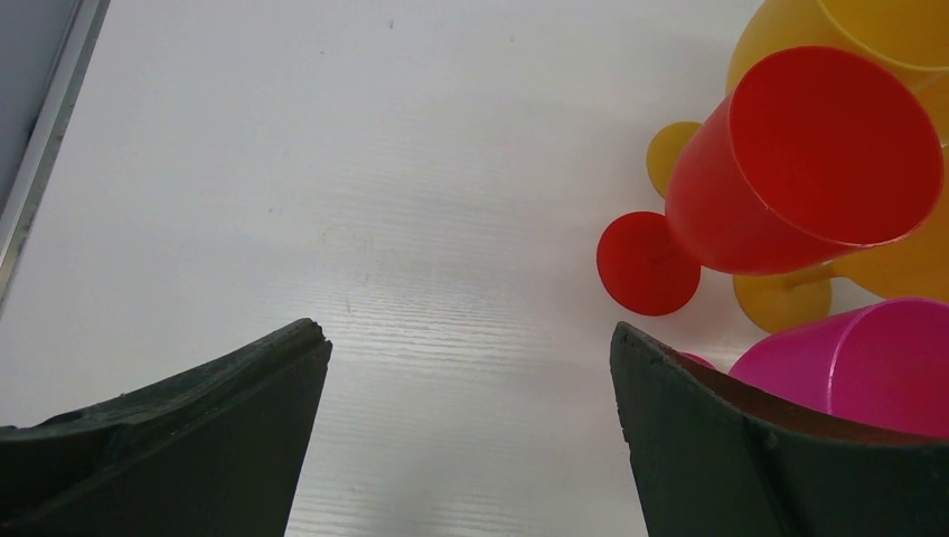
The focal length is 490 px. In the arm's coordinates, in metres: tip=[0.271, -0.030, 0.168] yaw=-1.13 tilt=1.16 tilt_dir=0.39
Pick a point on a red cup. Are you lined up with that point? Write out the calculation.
Red cup: pixel (805, 184)
Going straight down, the gripper lands at: (447, 367)
Error right in the image ≈ 0.155 m
Error up in the image ≈ 0.074 m
Image right, in the arm's axes = (cos(yaw), sin(yaw)) = (cos(-1.13), sin(-1.13)) = (0.427, -0.904)
Image up, in the arm's axes = (-sin(yaw), cos(yaw)) = (0.904, 0.427)
Move = error right × image right + error up × image up = 0.155 × (0.427, -0.904) + 0.074 × (0.904, 0.427) = (0.133, -0.109) m
New position = tip + move = (0.271, -0.030) + (0.133, -0.109) = (0.404, -0.139) m
Length of the move = √(0.133² + (-0.109)²) = 0.172 m
Lined up (within 0.02 m)? 0.172 ≥ 0.02, so no
